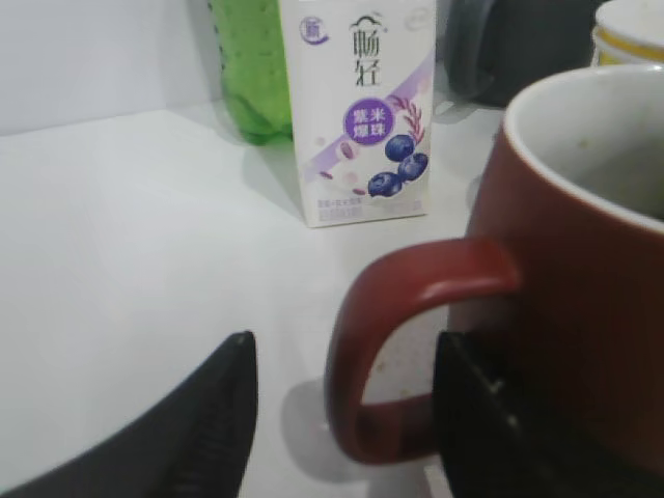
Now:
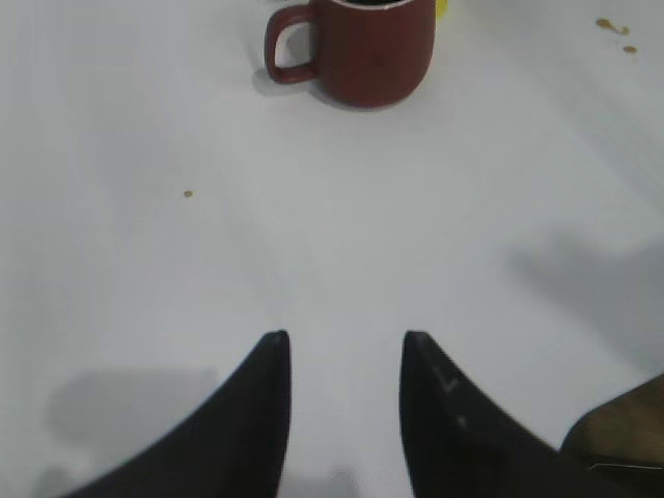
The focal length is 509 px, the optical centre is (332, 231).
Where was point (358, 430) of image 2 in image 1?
out of view
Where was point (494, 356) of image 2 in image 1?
out of view
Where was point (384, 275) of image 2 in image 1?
out of view
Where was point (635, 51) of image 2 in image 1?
out of view
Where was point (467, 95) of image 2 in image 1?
out of view
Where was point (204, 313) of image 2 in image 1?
out of view
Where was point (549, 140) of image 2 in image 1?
out of view
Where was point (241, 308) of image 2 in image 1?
out of view
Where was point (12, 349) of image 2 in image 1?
out of view
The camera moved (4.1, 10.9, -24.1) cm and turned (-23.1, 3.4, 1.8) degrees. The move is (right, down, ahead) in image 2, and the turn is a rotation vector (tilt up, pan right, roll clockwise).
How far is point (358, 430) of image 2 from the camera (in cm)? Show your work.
In image 1: out of view, so can't triangulate
Depth ≈ 25.6 cm
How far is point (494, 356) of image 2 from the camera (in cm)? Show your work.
In image 1: out of view, so can't triangulate
Depth ≈ 27.3 cm
